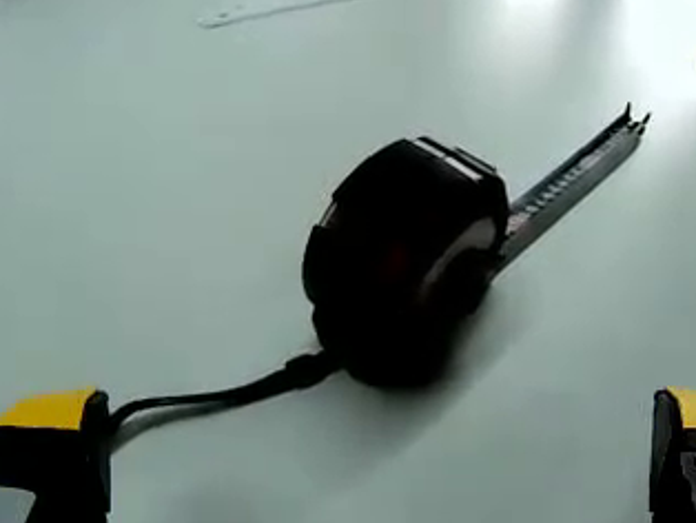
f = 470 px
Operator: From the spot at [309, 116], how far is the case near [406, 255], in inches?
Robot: 9.1 in
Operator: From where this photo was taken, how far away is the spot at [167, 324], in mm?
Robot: 212 mm
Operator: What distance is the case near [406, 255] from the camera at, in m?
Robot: 0.148 m
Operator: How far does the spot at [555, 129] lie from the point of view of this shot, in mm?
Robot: 354 mm
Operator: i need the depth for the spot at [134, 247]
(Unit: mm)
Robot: 244 mm
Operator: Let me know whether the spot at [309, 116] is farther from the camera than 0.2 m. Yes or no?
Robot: yes
